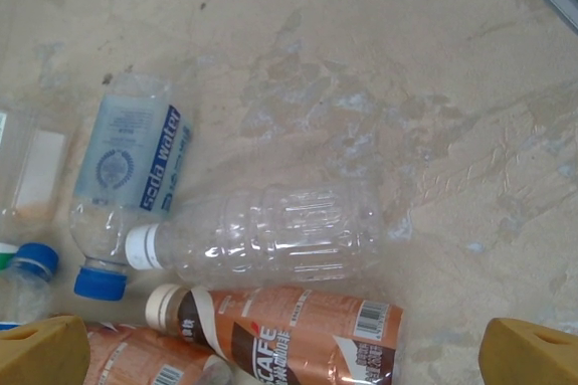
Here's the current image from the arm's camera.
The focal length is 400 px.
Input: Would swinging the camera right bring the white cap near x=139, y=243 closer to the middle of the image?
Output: no
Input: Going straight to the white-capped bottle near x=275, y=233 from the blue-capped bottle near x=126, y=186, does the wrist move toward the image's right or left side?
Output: right
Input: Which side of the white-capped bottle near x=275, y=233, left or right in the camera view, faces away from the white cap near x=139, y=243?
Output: right
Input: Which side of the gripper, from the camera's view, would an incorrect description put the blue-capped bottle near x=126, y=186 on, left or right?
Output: right
